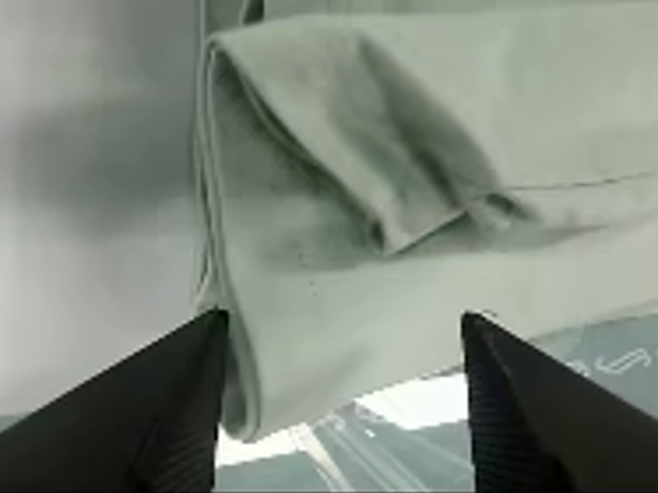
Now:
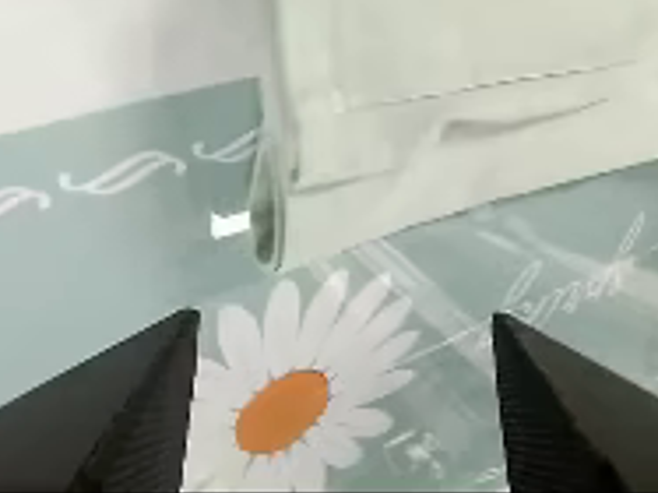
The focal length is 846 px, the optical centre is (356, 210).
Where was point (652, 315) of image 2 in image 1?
out of view
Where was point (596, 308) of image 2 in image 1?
out of view
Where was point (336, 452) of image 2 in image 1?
out of view
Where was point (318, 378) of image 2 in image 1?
out of view
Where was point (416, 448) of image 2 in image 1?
out of view
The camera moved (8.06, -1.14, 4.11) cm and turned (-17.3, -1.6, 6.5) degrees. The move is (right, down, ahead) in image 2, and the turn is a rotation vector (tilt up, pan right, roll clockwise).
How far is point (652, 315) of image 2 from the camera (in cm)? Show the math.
Match in image 1: out of view, so can't triangulate
Estimated depth ≈ 43.7 cm
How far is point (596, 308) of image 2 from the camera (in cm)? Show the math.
Match in image 1: out of view, so can't triangulate
Estimated depth ≈ 39.6 cm
